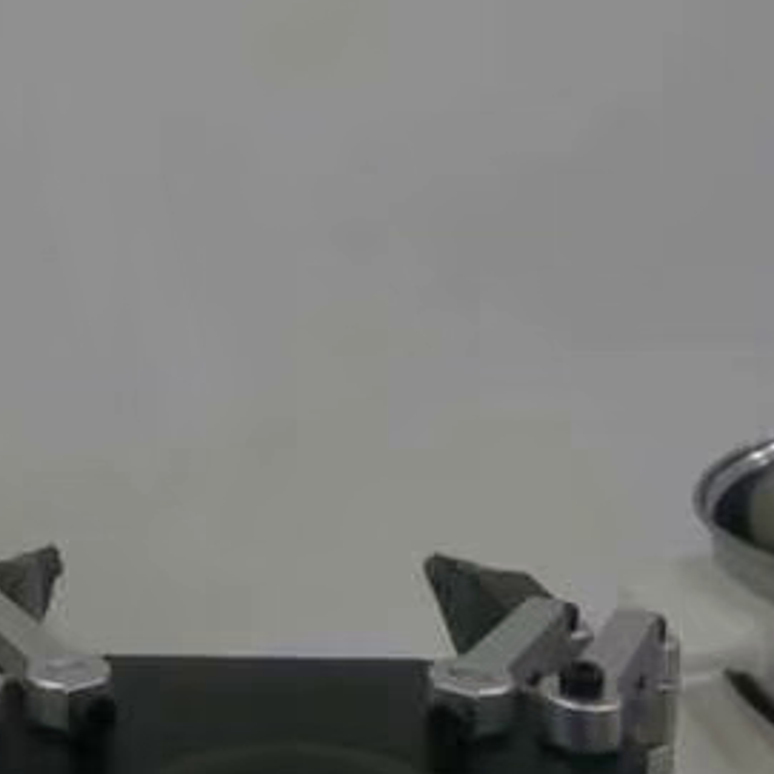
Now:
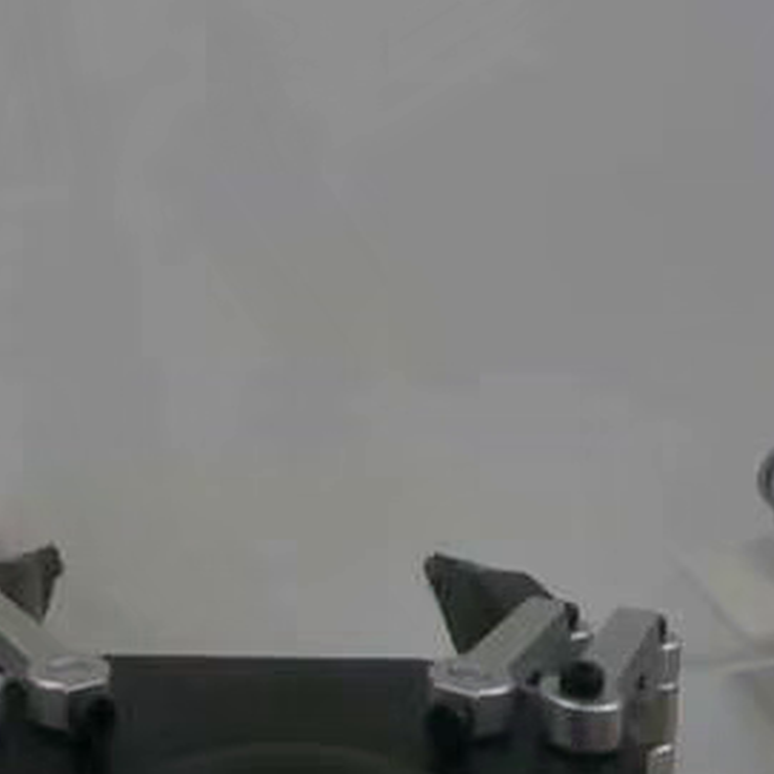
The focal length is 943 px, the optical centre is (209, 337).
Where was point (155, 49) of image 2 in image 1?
[101, 72]
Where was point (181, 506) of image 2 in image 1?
[130, 531]
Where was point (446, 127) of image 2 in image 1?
[391, 149]
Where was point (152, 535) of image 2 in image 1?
[101, 560]
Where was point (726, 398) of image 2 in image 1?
[666, 416]
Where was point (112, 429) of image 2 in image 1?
[60, 454]
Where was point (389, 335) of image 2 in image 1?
[337, 356]
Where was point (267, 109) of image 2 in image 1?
[213, 132]
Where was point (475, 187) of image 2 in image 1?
[419, 209]
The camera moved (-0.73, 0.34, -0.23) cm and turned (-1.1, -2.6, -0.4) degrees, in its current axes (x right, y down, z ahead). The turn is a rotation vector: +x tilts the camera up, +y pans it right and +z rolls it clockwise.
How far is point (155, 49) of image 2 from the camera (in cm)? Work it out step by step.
Match in image 1: (101, 72)
Lens distortion: small
Without the rotation = (101, 72) rotated by (1.1, 2.6, 0.4) degrees = (146, 53)
Shift in x = 146 − 155 = -9 px, too small to triangulate
Depth by eye ≈ 71.9 cm
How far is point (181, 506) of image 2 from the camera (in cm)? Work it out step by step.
Match in image 1: (130, 531)
Lens distortion: small
Without the rotation = (130, 531) rotated by (1.1, 2.6, 0.4) degrees = (172, 511)
Shift in x = 172 − 181 = -9 px, too small to triangulate
Depth by eye ≈ 74.6 cm
